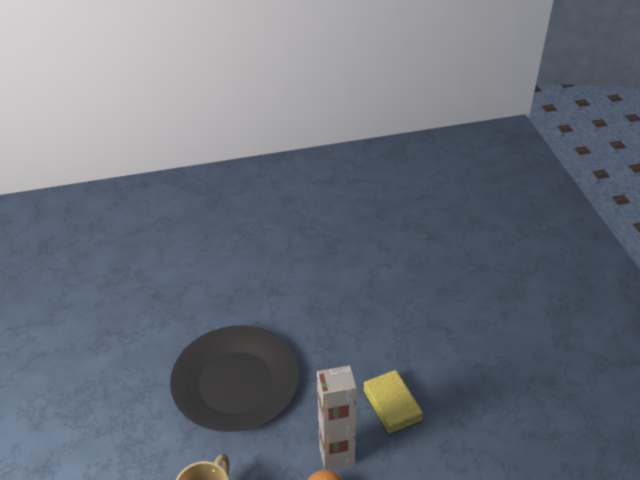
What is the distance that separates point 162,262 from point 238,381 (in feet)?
1.126

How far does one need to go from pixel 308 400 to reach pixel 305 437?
71 millimetres

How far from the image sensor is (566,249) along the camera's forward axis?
1.542 m

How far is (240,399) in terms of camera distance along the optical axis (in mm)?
1294

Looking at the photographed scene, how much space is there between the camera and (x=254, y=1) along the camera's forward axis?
1520mm

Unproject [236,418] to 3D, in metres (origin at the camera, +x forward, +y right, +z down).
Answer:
(1.261, -0.138, 0.296)

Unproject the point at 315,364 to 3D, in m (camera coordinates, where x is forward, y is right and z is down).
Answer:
(1.348, -0.008, 0.220)

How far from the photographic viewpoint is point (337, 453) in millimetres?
1171

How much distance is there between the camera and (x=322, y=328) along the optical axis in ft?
4.615

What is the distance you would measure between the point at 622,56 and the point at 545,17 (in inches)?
78.12

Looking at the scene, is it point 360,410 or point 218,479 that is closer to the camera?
point 218,479

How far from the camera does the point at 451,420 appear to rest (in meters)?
1.262

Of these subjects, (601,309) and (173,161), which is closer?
(601,309)

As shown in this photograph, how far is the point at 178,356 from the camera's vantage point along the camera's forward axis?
1339mm

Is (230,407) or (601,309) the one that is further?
(601,309)

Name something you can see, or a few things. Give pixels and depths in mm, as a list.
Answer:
- plate (234,378): 1325 mm
- sponge (392,402): 1253 mm

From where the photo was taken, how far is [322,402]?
3.525ft

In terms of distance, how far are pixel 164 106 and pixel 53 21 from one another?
11.19 inches
